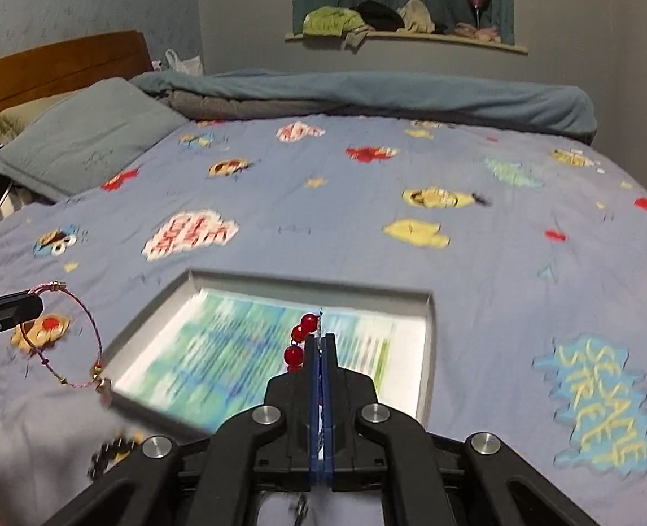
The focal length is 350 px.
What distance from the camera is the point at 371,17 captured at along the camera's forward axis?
1.87 metres

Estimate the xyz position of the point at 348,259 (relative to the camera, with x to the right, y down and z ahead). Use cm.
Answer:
(3.2, -0.4, 45.2)

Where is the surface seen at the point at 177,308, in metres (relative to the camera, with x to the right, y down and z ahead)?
(-0.176, 0.055, 0.392)

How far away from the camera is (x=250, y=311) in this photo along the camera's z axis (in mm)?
385

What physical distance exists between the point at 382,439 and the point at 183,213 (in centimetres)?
61.6

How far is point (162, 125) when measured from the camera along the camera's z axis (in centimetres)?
110.9

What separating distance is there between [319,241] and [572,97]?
3.586 ft

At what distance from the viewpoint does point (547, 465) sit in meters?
0.20

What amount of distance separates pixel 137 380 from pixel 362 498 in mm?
241

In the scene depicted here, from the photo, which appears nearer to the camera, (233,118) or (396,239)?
(396,239)

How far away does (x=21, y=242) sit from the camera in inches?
22.08

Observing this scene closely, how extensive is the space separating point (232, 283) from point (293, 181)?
35.5 centimetres

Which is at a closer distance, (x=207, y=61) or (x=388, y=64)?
(x=388, y=64)

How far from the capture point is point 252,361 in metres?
0.32

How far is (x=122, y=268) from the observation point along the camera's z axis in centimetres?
47.5

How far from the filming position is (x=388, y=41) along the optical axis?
1.90 m

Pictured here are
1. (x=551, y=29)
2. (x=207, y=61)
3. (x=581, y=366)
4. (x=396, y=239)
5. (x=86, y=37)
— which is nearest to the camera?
(x=581, y=366)

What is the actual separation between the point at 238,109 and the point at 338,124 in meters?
0.40

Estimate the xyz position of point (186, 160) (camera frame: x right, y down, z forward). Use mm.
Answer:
(-371, -277, 861)

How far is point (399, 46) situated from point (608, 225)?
195.5 cm

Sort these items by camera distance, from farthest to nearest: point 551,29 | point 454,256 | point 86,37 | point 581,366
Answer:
point 551,29
point 86,37
point 454,256
point 581,366

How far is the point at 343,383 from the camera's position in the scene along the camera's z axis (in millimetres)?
95

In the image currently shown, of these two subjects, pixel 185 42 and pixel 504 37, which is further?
pixel 185 42
